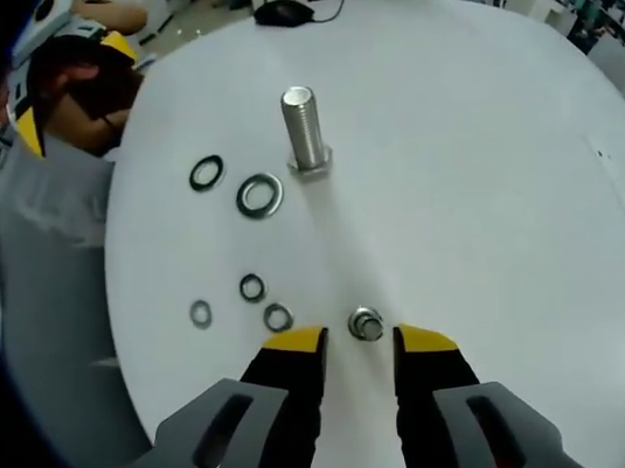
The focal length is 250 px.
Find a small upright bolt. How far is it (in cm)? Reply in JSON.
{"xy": [366, 323], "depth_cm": 13.8}
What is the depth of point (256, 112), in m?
0.205
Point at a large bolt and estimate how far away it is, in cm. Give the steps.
Position in the image: (304, 131)
Edge pixels: (288, 132), (319, 124)
Size in pixels = √((319 - 288)² + (132 - 124)²) = 32 px
True size ≈ 1.9 cm
Distance from the camera = focal length × true size / size in pixels = 250 × 1.9 / 32 = 14.8 cm
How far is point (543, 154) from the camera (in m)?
0.191
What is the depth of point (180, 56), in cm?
28.0
